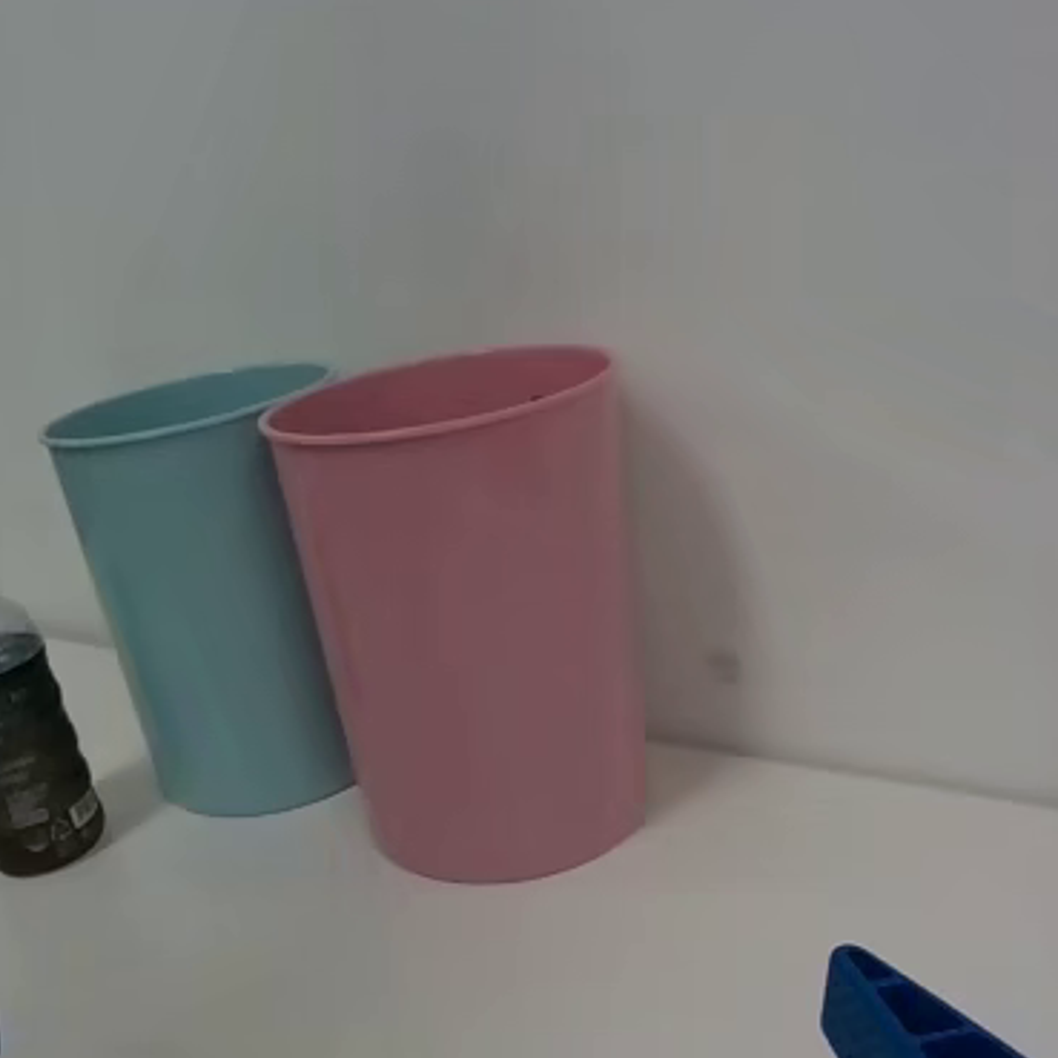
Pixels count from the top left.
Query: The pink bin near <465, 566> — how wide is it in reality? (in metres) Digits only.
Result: 0.138
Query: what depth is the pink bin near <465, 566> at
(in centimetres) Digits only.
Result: 46.3
